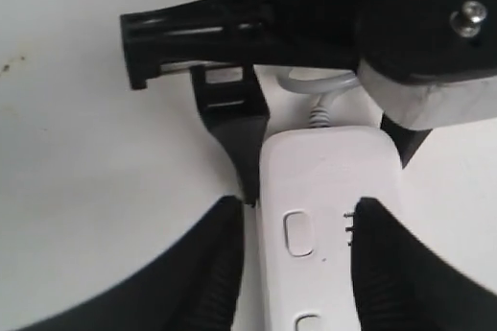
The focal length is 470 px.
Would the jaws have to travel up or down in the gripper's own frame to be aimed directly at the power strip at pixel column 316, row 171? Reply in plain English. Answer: It's down in the gripper's frame.
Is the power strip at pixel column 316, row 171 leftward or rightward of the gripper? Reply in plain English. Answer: I'm going with right.
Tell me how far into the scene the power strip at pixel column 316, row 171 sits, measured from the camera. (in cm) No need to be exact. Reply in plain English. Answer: About 23 cm from the camera.
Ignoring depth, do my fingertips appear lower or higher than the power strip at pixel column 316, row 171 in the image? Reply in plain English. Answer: In the image, the fingertips appear lower than the power strip at pixel column 316, row 171.
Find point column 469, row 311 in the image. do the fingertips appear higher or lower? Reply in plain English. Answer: The fingertips are higher in the image.
